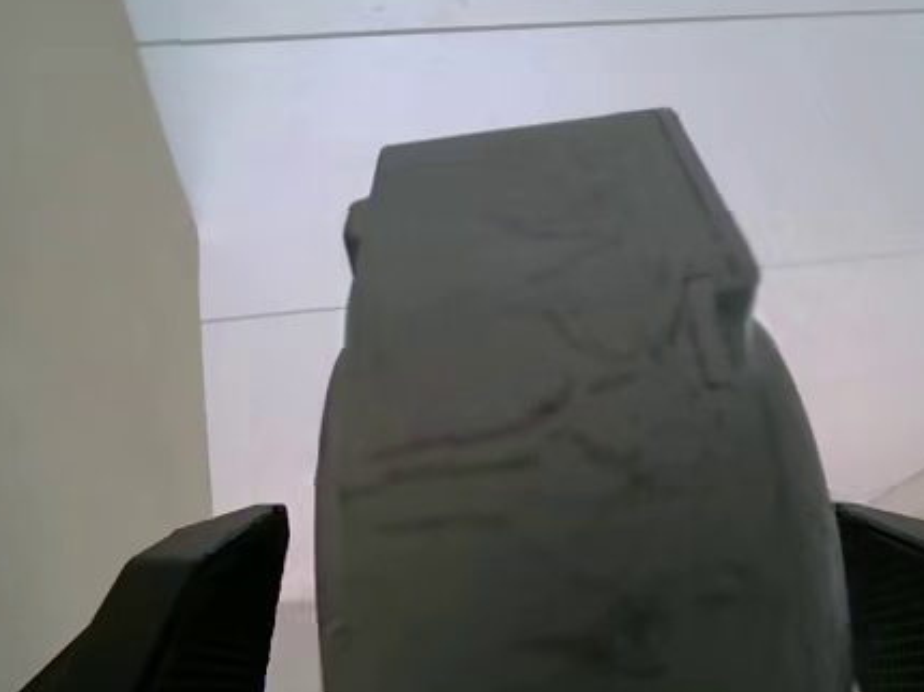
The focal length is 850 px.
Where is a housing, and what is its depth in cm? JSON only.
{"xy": [572, 579], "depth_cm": 6.8}
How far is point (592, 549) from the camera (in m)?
0.069
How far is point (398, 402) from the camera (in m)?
0.078
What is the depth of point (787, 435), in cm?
7.2
